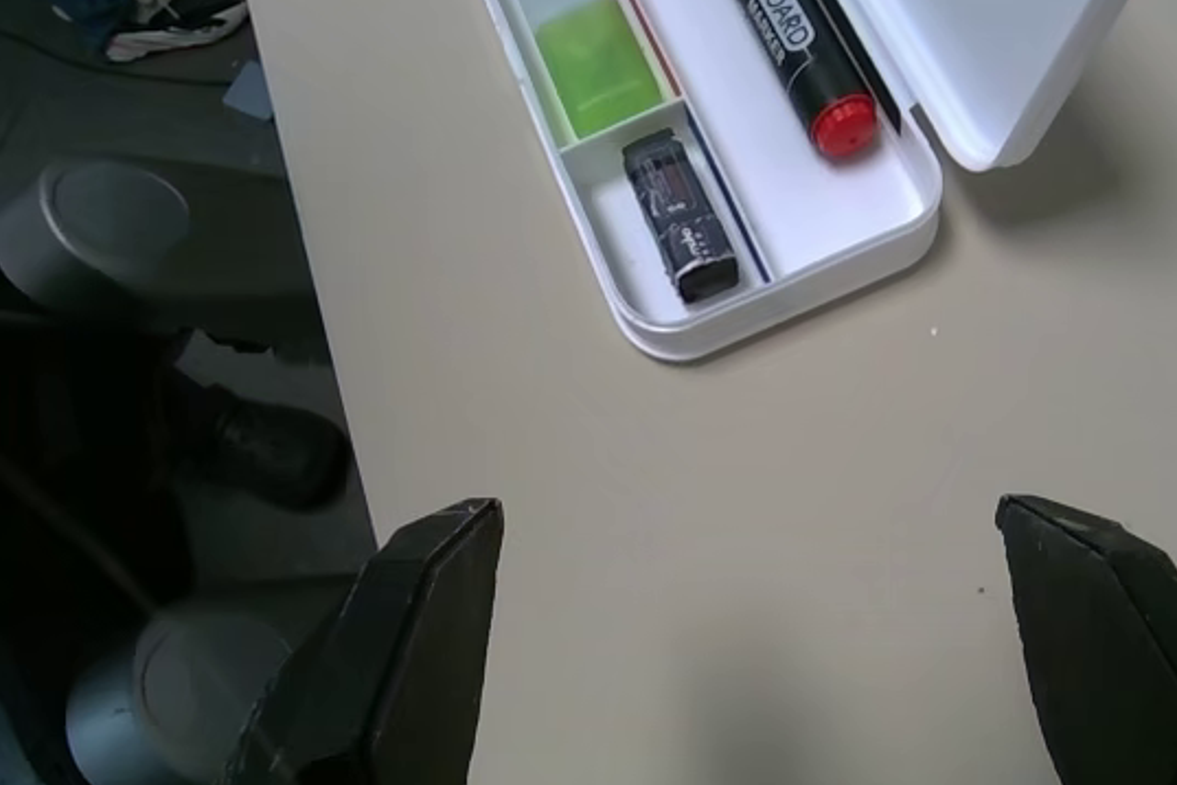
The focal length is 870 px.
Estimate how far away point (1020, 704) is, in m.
0.18
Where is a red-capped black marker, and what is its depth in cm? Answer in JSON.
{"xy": [831, 97], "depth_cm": 21.4}
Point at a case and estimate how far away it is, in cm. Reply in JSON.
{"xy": [976, 40], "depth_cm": 19.1}
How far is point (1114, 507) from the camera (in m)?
0.19
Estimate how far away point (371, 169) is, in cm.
24.5
